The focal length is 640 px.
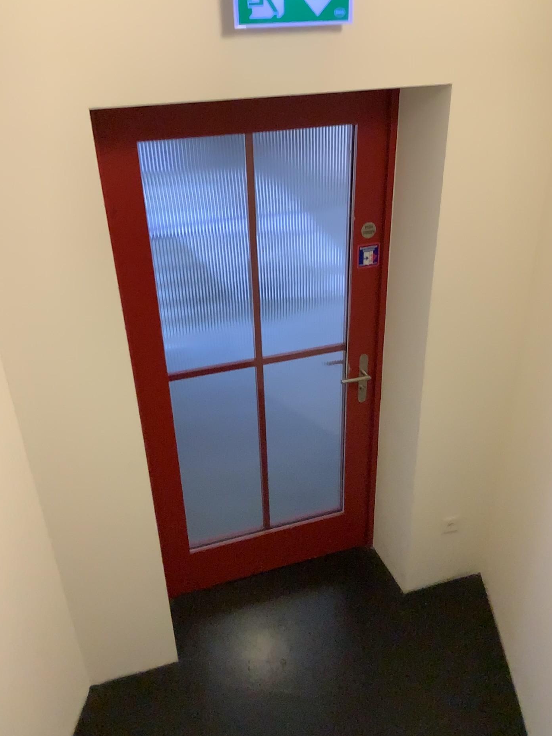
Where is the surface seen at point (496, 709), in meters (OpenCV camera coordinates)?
(0.83, 1.28, 2.40)

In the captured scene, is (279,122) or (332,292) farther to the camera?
(332,292)

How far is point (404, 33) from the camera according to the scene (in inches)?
68.9

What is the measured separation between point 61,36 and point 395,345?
62.1 inches

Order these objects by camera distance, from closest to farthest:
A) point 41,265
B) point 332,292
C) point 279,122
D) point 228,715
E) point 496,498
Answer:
point 41,265 < point 279,122 < point 228,715 < point 496,498 < point 332,292

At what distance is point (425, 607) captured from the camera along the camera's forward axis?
2812 millimetres

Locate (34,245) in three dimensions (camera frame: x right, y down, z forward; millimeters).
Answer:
(-642, -328, 1694)

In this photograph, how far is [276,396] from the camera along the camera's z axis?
4110 mm

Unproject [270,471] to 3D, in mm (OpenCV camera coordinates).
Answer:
(-33, 595, 3681)

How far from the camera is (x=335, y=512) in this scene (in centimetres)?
310

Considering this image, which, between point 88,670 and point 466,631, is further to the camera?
point 466,631

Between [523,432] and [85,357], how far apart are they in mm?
1583

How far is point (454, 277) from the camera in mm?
2181

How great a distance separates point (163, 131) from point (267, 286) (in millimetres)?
2140

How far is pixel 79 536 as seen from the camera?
2.17 m

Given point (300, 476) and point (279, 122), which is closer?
point (279, 122)

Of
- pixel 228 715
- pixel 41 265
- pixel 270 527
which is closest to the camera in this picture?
pixel 41 265

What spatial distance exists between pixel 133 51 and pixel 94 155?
27 cm

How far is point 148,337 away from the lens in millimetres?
2300

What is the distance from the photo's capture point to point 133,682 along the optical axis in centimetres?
254

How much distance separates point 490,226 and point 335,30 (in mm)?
825

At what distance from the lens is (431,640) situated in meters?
2.66

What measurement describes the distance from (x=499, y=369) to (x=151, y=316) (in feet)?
4.36
